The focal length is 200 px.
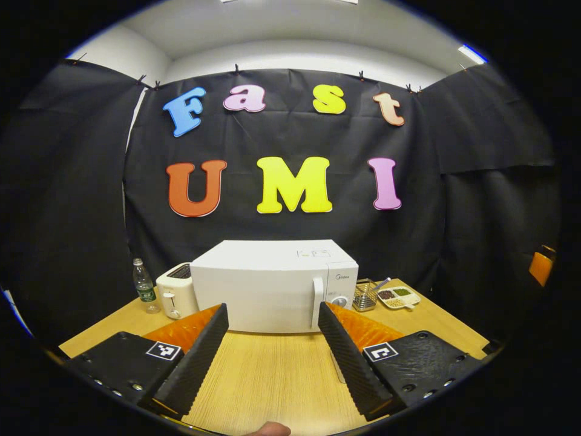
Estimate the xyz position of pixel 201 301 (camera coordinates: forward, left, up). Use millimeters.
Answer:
(391, 213, -229)

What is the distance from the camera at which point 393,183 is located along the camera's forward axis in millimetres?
828

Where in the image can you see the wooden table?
[269,375]

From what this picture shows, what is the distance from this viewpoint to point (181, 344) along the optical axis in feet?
0.234

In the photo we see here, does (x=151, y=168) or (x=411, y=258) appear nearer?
(x=151, y=168)

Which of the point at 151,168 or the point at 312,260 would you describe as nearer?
the point at 312,260

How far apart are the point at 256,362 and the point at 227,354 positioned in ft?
0.243

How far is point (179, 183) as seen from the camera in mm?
762

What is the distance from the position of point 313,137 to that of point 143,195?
858 mm

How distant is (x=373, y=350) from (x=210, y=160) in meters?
0.910

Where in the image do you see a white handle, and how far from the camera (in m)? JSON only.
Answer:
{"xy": [318, 295], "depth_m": 0.373}

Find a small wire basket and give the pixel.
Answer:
(364, 294)

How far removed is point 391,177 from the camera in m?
0.826

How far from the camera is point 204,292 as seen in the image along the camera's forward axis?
1.269ft

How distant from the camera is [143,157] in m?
0.704

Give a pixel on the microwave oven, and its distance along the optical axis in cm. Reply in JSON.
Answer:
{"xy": [269, 290], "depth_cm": 39.0}

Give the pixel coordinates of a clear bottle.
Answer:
(142,290)

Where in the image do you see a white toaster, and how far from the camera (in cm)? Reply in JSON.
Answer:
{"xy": [173, 295], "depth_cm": 40.7}

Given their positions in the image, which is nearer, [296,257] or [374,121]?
[296,257]

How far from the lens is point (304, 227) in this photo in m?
0.828

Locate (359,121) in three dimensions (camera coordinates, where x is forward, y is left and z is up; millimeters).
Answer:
(826, -359, 554)

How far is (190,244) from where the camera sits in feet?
2.535

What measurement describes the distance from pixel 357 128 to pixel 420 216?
1.936 feet
